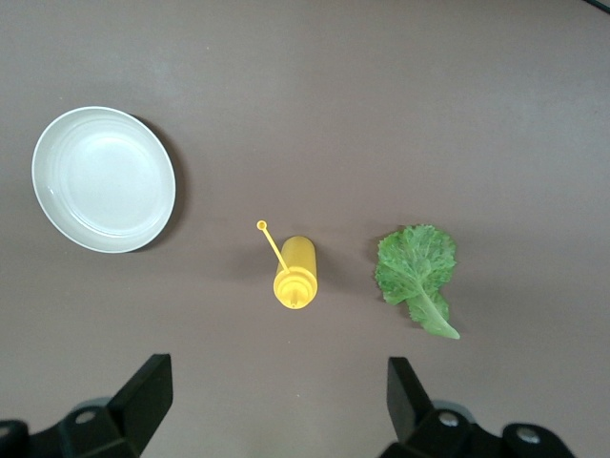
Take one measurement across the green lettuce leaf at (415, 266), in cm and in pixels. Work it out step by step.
Real size ≈ 13.8 cm
Opposite edges: (414, 226), (418, 321)
Size in the image = sqrt((418 - 414)^2 + (321 - 226)^2) = 95 px
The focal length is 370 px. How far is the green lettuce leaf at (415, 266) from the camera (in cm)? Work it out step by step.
Depth = focal length * real size / size in the image = 370 * 13.8 / 95 = 53.7 cm
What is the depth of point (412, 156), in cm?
49.7
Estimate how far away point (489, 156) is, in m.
0.494
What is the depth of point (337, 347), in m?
0.569
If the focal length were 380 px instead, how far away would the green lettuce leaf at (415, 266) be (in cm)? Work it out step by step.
Depth = focal length * real size / size in the image = 380 * 13.8 / 95 = 55.2 cm
